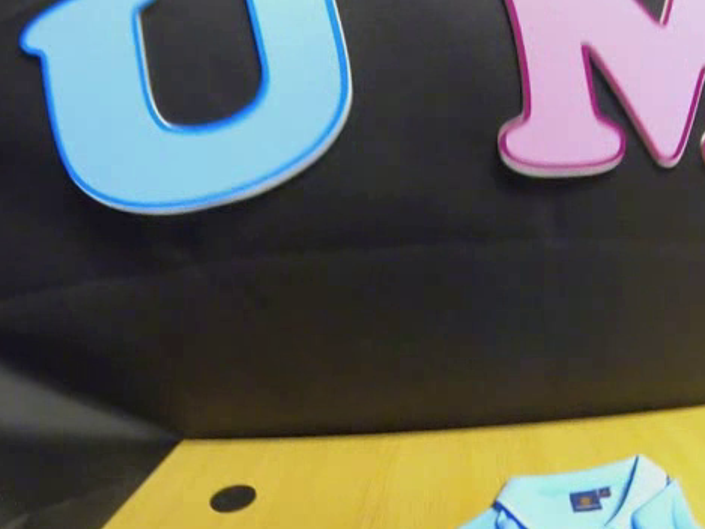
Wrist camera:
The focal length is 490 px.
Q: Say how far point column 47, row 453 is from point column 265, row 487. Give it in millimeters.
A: 315
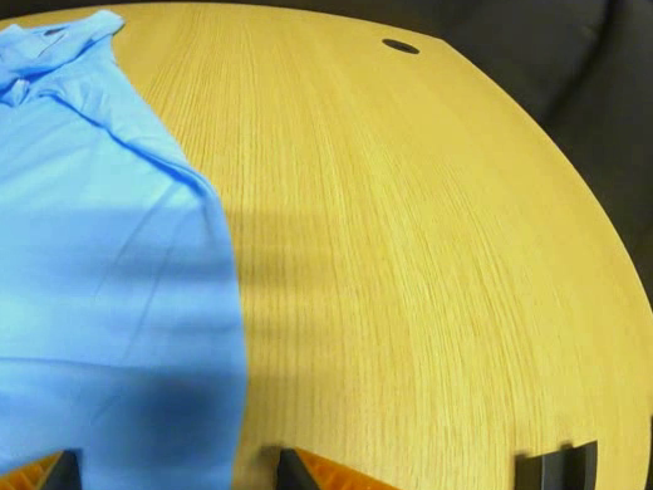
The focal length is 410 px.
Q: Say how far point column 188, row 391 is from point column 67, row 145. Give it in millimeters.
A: 191
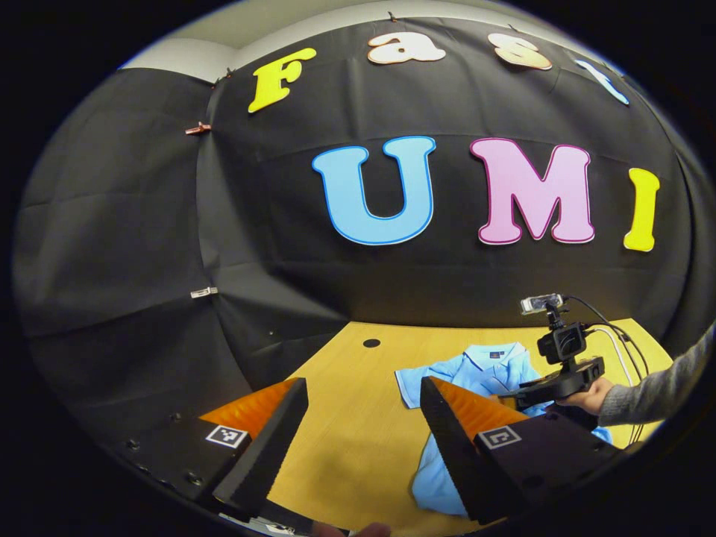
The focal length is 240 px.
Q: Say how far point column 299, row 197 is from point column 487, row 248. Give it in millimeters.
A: 558
